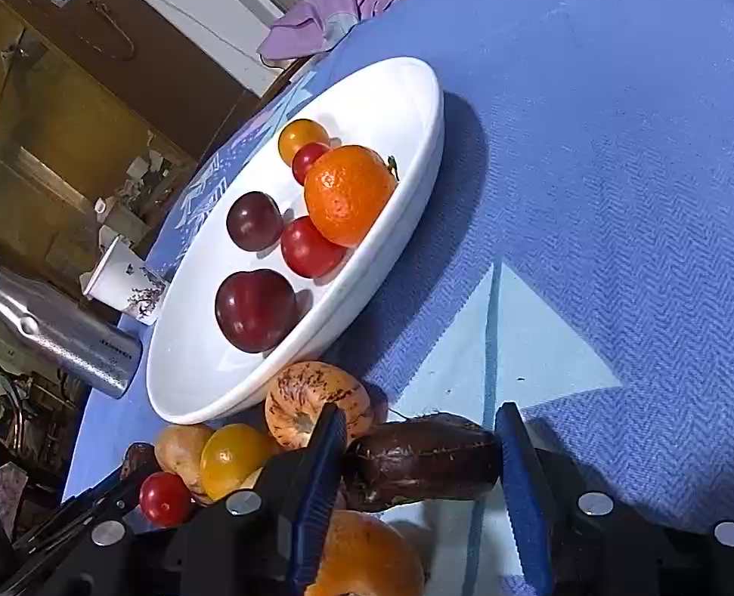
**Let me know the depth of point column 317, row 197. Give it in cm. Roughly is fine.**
roughly 20 centimetres

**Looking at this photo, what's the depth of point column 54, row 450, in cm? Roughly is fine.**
roughly 286 centimetres

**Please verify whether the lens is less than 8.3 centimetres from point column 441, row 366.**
no

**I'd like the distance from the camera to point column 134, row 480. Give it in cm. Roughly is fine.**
roughly 25 centimetres

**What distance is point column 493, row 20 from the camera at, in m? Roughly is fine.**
roughly 0.29 metres

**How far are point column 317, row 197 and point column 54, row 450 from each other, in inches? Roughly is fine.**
roughly 149 inches

